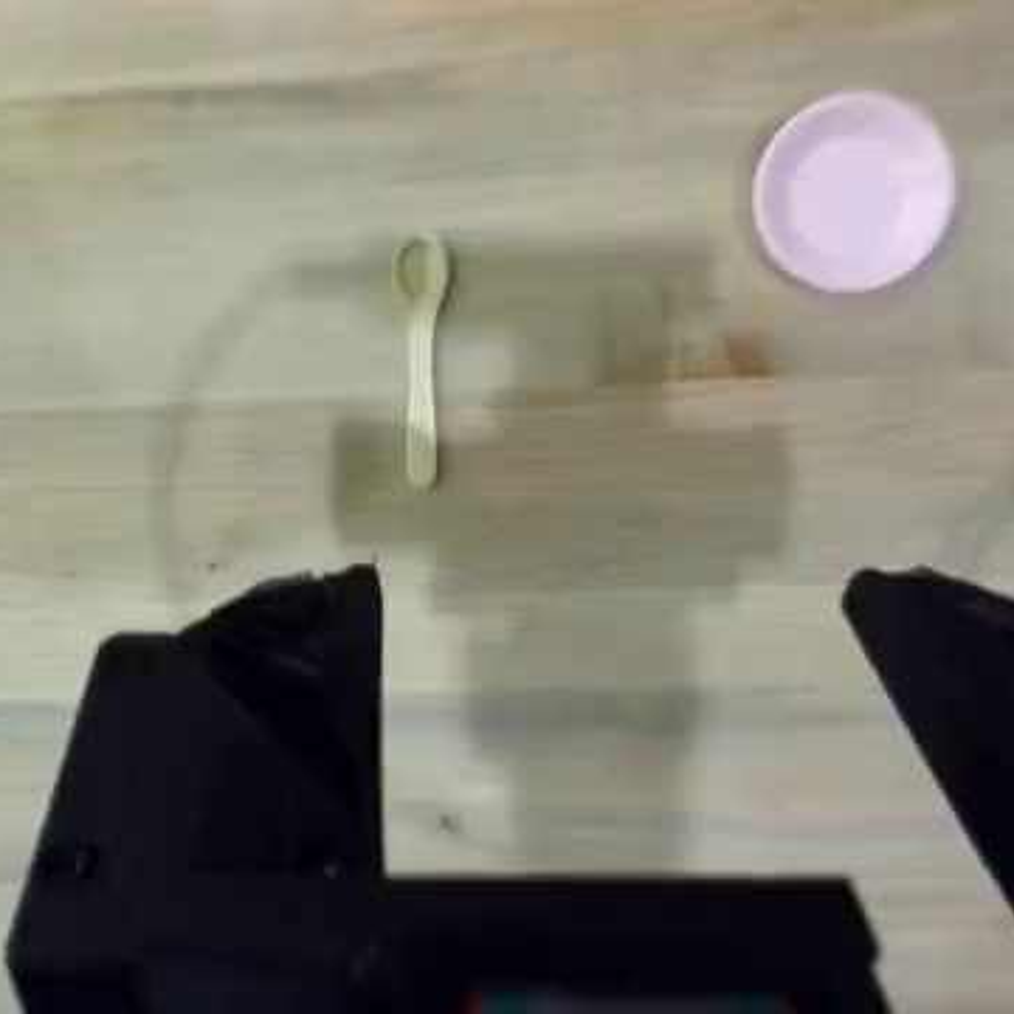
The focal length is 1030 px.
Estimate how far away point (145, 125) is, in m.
0.450
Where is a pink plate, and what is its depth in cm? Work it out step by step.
Position in the image: (857, 164)
Endpoints: (756, 192), (956, 192)
Size in the image = 956 - 756 = 200 px
Actual size ≈ 7.9 cm
Depth = focal length * actual size / size in the image = 1030 * 7.9 / 200 = 40.7 cm
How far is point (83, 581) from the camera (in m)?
0.478
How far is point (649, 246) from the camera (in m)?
0.439
